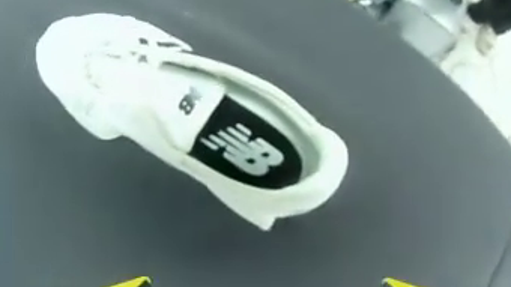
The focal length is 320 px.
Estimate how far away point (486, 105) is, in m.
1.21
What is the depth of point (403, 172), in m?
0.30
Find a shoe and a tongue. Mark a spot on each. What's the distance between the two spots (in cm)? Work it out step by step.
Shoe: pixel (125, 77), depth ~ 20.3 cm
Tongue: pixel (185, 99), depth ~ 19.3 cm
Difference across the image ~ 5.4 cm
Depth difference = 20.3 - 19.3 = 1.0 cm
Total distance = sqrt(difference across the image**2 + depth difference**2) = sqrt(5.4**2 + 1.0**2) = 5.5 cm
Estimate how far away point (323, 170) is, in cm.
17.2
